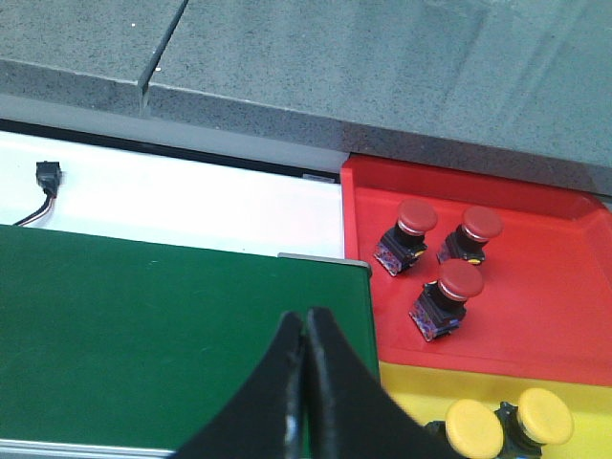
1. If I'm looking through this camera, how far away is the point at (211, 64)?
0.504 m.
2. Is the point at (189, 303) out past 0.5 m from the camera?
Nope.
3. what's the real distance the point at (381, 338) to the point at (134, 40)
0.397 m.
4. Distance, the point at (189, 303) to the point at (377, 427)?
0.287 m.
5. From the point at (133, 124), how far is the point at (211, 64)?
0.106 m.
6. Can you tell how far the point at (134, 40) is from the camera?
0.506 m.
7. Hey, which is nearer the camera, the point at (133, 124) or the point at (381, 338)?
The point at (381, 338).
